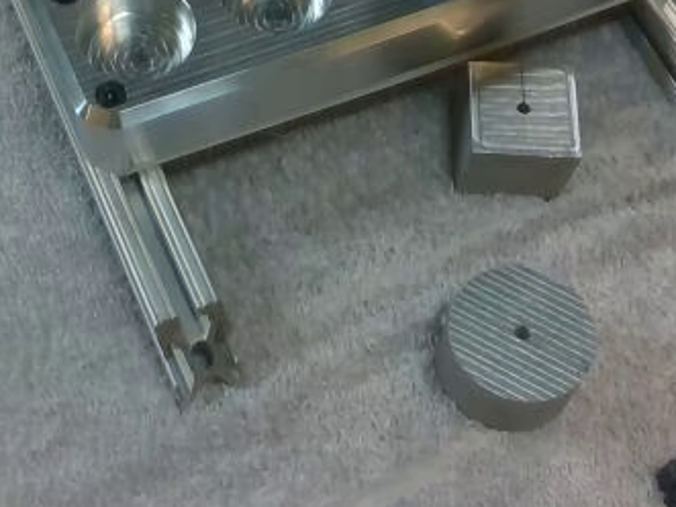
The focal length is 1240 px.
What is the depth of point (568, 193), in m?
0.47
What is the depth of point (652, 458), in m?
0.42
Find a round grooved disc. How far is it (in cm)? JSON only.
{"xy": [519, 338], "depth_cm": 40.8}
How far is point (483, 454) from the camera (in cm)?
41.9
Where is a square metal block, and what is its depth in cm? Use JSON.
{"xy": [519, 131], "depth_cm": 44.3}
